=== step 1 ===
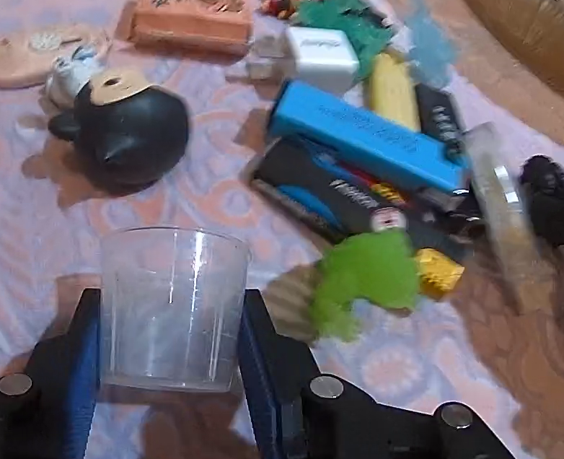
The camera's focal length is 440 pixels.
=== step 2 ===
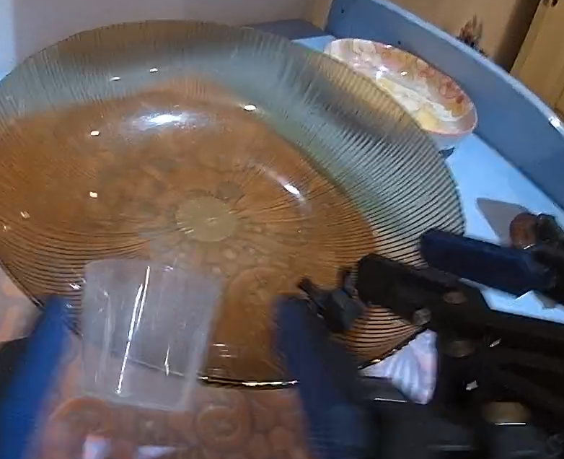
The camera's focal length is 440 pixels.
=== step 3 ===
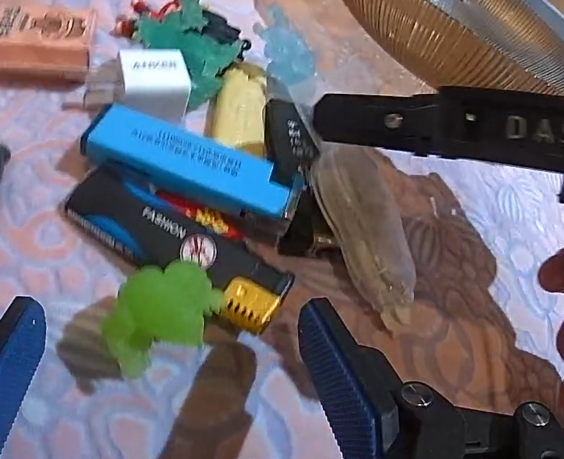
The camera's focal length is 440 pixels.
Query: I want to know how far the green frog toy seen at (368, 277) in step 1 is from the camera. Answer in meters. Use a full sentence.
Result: The depth of the green frog toy seen at (368, 277) in step 1 is 0.114 metres.
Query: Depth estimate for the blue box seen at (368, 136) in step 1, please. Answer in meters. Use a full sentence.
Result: The distance between the camera and the blue box seen at (368, 136) in step 1 comes out to 0.159 metres.
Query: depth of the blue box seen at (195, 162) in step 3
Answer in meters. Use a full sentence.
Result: The distance from the camera to the blue box seen at (195, 162) in step 3 is 0.151 metres.
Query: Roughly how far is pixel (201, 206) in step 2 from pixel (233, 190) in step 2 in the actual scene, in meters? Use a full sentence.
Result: The straight-line distance between pixel (201, 206) in step 2 and pixel (233, 190) in step 2 is 0.028 metres.
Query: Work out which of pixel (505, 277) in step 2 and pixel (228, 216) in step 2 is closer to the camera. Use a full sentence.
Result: In the depth comparison of pixel (505, 277) in step 2 and pixel (228, 216) in step 2, the closer one is pixel (505, 277) in step 2.
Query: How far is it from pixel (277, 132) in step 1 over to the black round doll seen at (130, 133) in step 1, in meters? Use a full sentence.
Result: The 3D distance between pixel (277, 132) in step 1 and the black round doll seen at (130, 133) in step 1 comes to 0.058 metres.
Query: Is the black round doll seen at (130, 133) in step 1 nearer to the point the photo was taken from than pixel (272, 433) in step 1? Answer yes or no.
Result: No
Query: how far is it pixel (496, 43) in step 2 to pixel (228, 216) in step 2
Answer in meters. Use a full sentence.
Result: Between pixel (496, 43) in step 2 and pixel (228, 216) in step 2, the distance is 1.681 metres.
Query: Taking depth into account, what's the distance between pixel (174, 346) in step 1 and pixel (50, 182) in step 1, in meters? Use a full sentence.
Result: The 3D distance between pixel (174, 346) in step 1 and pixel (50, 182) in step 1 comes to 0.076 metres.
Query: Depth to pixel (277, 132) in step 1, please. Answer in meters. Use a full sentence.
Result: Seen from the camera, pixel (277, 132) in step 1 lies at a depth of 0.159 metres.
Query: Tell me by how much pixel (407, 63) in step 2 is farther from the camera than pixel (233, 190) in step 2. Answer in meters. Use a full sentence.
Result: Pixel (407, 63) in step 2 sits deeper in the scene than pixel (233, 190) in step 2, by 0.213 metres.
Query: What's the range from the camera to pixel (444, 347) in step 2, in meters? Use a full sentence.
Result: The depth of pixel (444, 347) in step 2 is 0.103 metres.
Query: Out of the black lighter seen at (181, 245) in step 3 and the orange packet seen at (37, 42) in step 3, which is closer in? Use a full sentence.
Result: Of the black lighter seen at (181, 245) in step 3 and the orange packet seen at (37, 42) in step 3, nearest the camera position is the black lighter.
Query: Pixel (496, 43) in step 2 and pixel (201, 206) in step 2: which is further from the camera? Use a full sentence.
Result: As for pixel (496, 43) in step 2 and pixel (201, 206) in step 2, the farther away is pixel (496, 43) in step 2.
